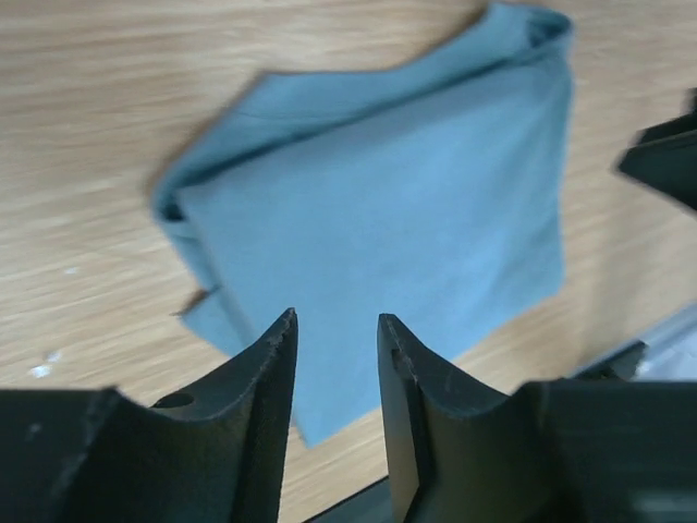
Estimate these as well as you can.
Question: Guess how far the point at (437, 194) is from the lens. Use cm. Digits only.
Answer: 26.5

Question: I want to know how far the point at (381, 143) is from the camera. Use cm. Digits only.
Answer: 23.8

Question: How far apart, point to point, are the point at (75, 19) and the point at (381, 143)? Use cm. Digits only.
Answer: 14.9

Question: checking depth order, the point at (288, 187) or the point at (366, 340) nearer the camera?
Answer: point at (288, 187)

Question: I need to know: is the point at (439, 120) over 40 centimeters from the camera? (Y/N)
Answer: N.

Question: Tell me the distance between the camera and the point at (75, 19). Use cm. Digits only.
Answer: 17.2

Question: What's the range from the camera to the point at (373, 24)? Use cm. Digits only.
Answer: 22.9

